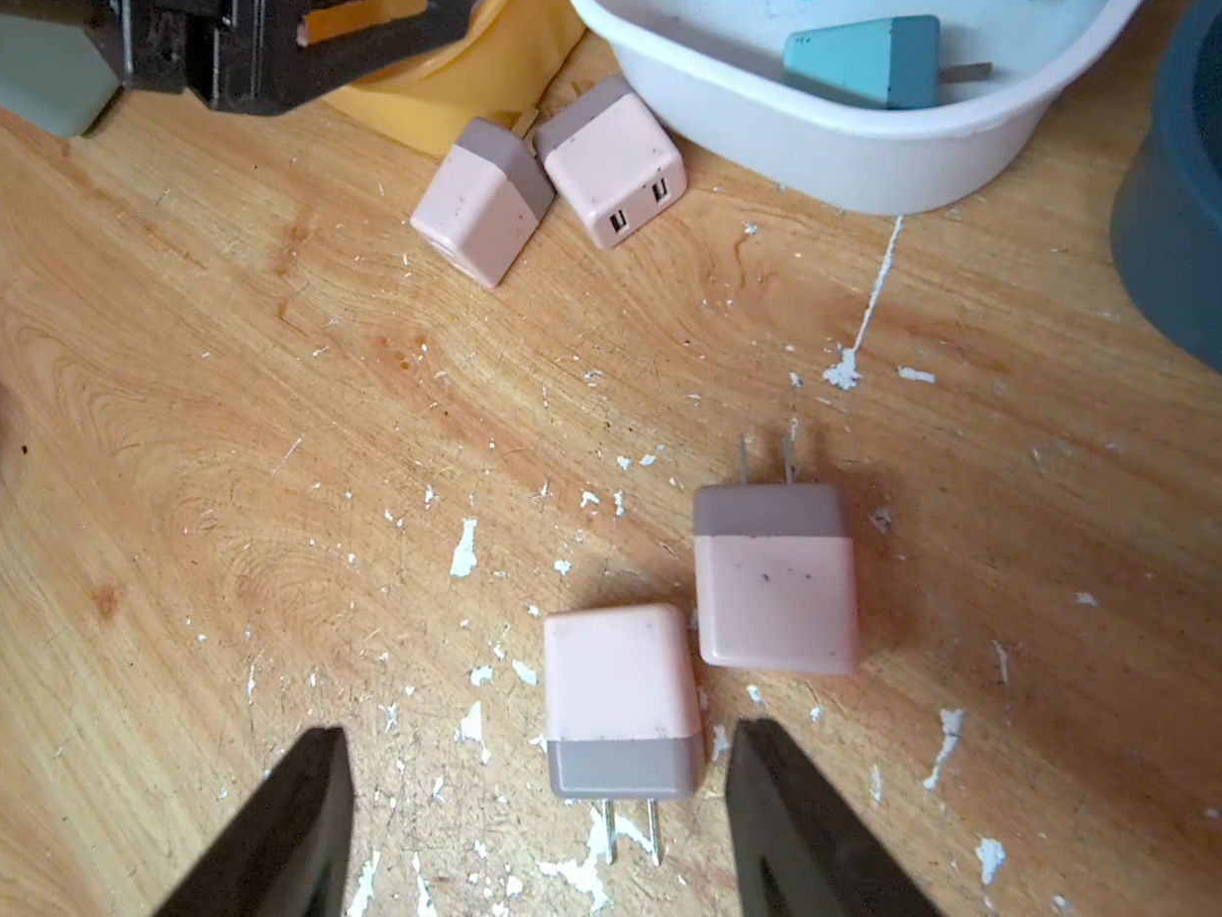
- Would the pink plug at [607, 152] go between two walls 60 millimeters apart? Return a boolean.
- True
